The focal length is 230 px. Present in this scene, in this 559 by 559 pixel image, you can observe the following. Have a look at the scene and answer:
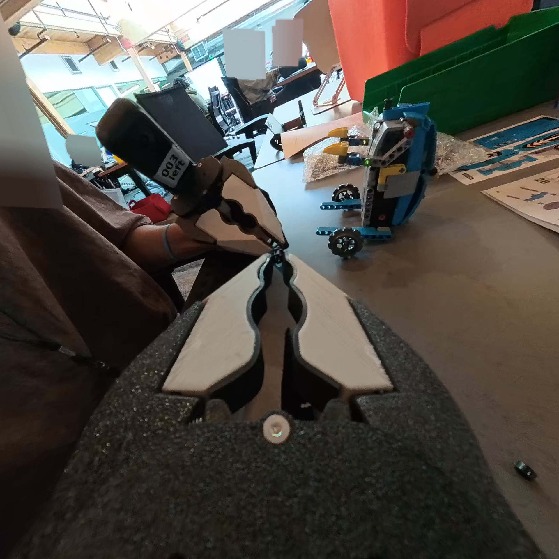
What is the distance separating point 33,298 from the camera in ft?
0.760

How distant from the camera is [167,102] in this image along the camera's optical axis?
113.3 cm

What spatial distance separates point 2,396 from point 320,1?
4.235 ft

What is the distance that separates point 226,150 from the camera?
995 mm

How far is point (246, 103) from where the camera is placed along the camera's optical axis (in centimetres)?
257.8

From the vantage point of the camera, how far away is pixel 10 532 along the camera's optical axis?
18.1 centimetres

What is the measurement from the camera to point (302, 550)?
0.037 meters

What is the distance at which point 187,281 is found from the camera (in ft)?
5.854

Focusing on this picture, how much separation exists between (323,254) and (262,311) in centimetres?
21.4

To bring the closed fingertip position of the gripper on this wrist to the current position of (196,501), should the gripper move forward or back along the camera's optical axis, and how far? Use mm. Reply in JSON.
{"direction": "back", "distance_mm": 111}

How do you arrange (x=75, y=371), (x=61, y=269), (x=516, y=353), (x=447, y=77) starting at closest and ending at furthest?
(x=516, y=353) → (x=75, y=371) → (x=61, y=269) → (x=447, y=77)

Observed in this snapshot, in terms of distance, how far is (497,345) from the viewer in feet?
0.547

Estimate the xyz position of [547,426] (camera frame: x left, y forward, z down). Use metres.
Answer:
(-0.149, 0.131, 0.082)

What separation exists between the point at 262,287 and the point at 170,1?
7.144 meters

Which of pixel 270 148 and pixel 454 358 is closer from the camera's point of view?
pixel 454 358

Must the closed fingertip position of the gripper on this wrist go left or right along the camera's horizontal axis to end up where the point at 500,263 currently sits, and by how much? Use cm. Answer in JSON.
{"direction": "right", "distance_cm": 20.0}

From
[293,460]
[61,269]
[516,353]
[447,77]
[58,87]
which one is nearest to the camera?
[293,460]

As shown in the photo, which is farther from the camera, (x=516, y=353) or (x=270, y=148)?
(x=270, y=148)

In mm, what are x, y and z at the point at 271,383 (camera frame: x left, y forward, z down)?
(7, 206, 91)

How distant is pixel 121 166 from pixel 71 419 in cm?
313.2

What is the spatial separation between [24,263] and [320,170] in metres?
0.467

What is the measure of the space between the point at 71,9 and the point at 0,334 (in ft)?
23.323

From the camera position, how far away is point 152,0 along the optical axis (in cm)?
447.2

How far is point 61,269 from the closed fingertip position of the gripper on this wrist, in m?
0.275

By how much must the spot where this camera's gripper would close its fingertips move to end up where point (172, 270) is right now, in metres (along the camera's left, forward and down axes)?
(0.214, 0.320, -0.003)

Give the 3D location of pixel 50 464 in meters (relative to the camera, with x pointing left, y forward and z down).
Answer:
(0.200, 0.205, 0.161)

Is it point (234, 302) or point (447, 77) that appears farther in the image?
point (447, 77)
